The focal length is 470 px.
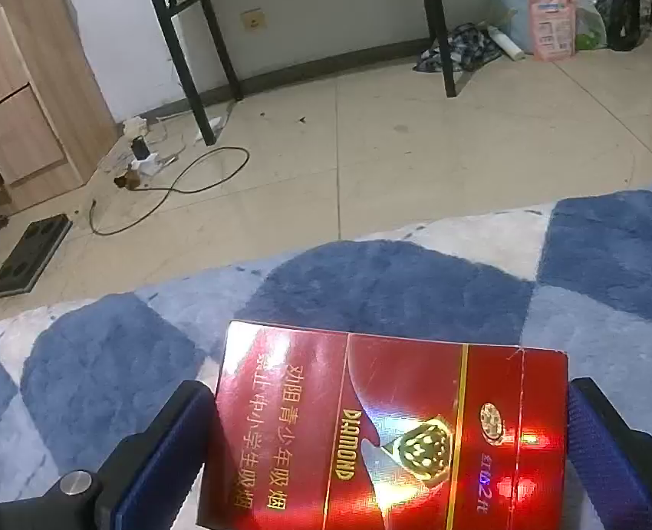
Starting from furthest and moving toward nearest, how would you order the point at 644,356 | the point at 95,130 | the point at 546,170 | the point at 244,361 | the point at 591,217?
the point at 95,130 → the point at 546,170 → the point at 591,217 → the point at 644,356 → the point at 244,361

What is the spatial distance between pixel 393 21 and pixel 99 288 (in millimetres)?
1514

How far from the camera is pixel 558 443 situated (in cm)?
9.7

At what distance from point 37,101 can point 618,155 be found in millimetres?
2018

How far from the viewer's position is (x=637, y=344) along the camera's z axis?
16.2cm

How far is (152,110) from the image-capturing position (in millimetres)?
2016

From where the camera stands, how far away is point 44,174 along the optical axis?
5.773 ft

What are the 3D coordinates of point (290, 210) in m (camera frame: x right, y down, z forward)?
(-0.096, -0.144, 1.262)

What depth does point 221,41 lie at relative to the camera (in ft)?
6.044

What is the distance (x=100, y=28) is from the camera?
68.09 inches

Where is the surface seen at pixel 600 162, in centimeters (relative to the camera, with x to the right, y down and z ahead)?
(71.9, -27.3, 108.5)

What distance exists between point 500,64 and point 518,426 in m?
1.863

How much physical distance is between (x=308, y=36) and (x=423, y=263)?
1.892m

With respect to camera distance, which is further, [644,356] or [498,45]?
[498,45]

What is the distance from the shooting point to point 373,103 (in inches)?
63.87

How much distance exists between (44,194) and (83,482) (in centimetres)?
215.2

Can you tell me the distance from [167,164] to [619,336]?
172.4 centimetres

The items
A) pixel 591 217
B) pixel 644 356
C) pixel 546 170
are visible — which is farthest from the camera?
pixel 546 170

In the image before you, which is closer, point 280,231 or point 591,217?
point 591,217

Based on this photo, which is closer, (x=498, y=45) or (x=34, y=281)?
(x=34, y=281)

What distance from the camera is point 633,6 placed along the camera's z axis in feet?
4.398

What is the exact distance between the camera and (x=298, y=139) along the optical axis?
1.557 m

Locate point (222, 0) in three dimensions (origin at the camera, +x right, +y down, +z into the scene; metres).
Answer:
(-0.464, -1.102, 1.751)
